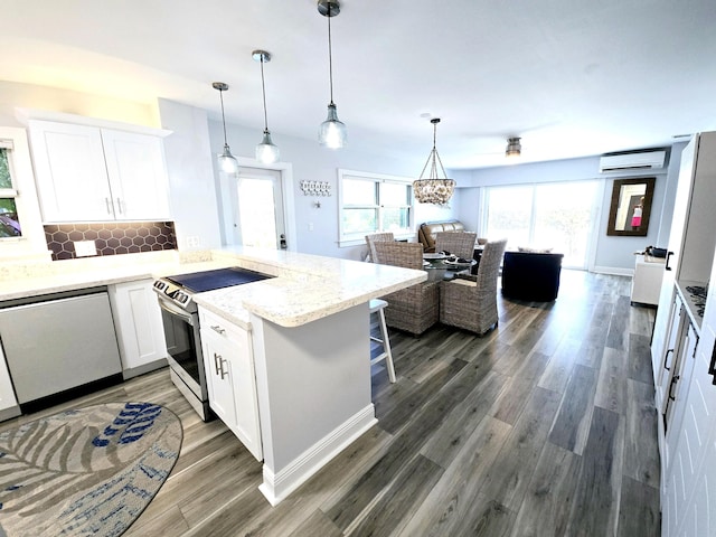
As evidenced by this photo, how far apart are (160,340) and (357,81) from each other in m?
2.77

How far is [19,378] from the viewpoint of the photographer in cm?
201

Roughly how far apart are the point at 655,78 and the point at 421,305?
8.83ft

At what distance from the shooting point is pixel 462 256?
484cm

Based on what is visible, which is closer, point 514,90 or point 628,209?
point 514,90

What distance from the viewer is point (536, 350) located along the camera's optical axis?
2932 mm

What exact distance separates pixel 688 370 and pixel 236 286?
240cm

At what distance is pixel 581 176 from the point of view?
20.3 ft

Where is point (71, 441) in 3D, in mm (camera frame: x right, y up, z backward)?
(-1792, -1079, -1846)

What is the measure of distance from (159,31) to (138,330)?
2.15m

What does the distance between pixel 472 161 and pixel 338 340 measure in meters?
6.06

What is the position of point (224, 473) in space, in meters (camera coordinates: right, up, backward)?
(-0.73, -1.12, -1.62)

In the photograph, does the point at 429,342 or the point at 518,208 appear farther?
the point at 518,208

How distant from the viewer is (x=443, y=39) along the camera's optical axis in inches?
71.4

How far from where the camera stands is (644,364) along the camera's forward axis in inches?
104

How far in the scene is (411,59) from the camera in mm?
2053

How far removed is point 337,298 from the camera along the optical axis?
1.36 meters

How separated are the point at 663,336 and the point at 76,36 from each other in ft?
14.2

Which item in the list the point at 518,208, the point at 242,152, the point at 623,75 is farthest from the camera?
the point at 518,208

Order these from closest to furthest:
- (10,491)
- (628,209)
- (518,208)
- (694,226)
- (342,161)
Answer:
(10,491) < (694,226) < (342,161) < (628,209) < (518,208)

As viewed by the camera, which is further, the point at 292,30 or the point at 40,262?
the point at 40,262

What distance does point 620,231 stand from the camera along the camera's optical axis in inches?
233

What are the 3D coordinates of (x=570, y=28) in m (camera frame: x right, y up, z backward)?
(1.22, 1.38, -1.70)
